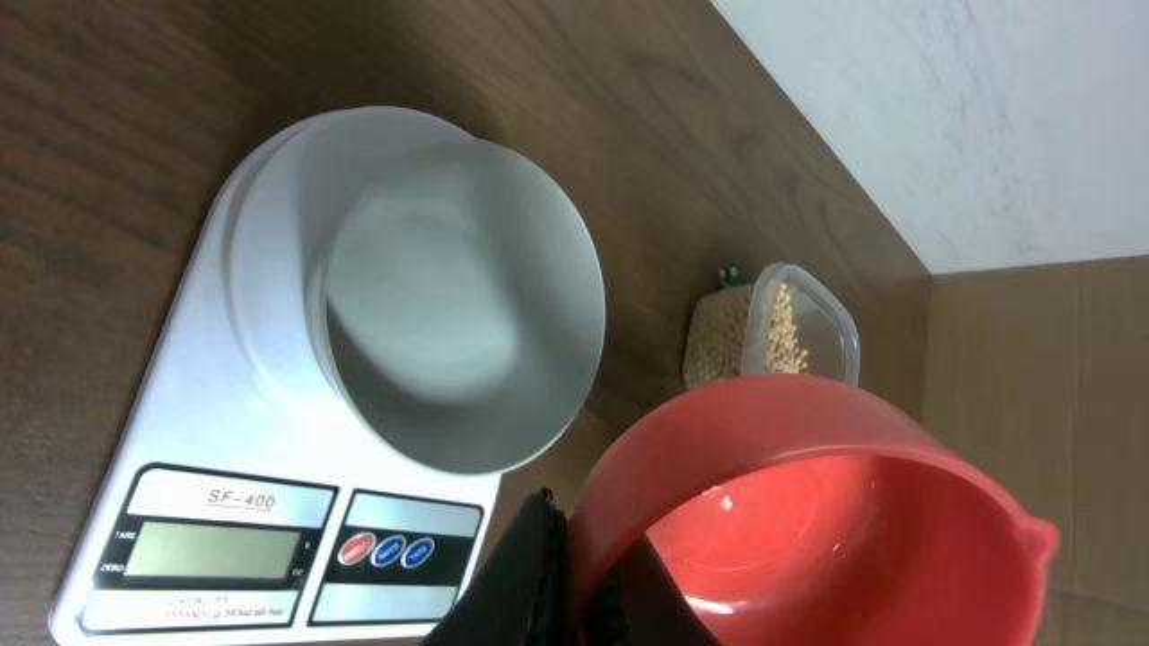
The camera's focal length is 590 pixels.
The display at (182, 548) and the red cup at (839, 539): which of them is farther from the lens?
the display
